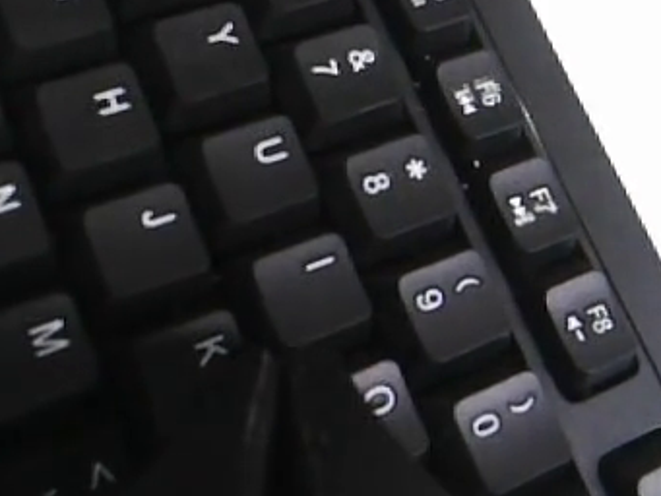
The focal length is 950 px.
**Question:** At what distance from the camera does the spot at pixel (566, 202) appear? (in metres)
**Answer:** ~0.150 m.

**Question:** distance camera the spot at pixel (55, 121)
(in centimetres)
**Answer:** ~13.0 cm.

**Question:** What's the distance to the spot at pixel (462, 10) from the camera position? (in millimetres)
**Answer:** ~153 mm.

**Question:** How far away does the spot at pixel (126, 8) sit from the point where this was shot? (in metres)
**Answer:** ~0.138 m.

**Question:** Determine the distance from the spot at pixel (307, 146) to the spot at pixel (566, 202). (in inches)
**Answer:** ~1.6 in.

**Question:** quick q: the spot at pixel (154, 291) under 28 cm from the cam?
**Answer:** Yes.

